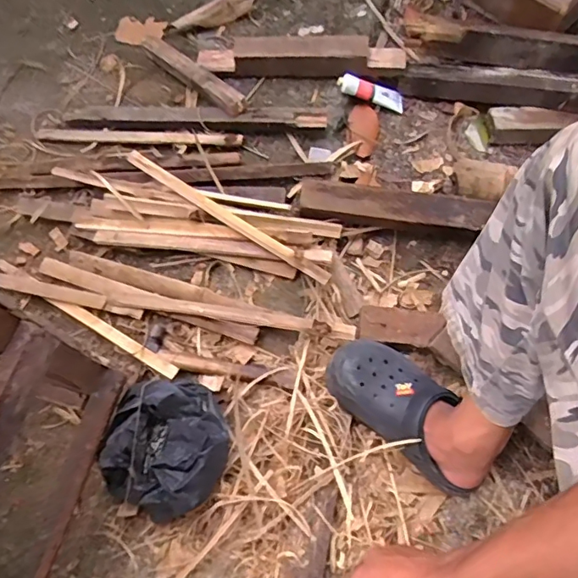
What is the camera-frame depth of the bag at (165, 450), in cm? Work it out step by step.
Edges: (164, 379), (164, 523)
Actual size parallel to the image plane ≈ 19.9 cm
Size in the image = 523 - 379 = 144 px
Focal length ≈ 510 px
Distance from the camera = focal length * actual size / size in the image = 510 * 19.9 / 144 = 70.5 cm
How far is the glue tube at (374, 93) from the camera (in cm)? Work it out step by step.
Edges: (336, 81), (403, 106)
Actual size parallel to the image plane ≈ 13.8 cm
Size in the image = sqrt((403 - 336)^2 + (106 - 81)^2) = 72 px
Distance from the camera = focal length * actual size / size in the image = 510 * 13.8 / 72 = 97.8 cm
